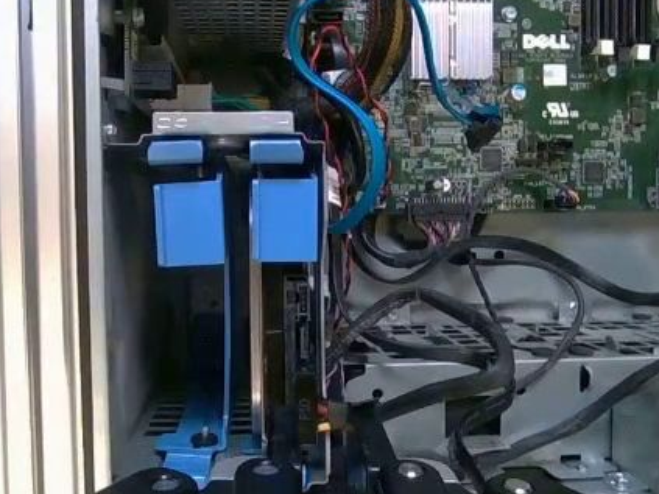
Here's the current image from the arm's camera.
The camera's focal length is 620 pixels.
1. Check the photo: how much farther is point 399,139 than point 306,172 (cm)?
13.6
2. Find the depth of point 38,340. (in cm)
32.8
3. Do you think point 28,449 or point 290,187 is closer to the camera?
point 290,187
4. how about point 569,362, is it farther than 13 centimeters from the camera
yes
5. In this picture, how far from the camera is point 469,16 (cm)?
33.3
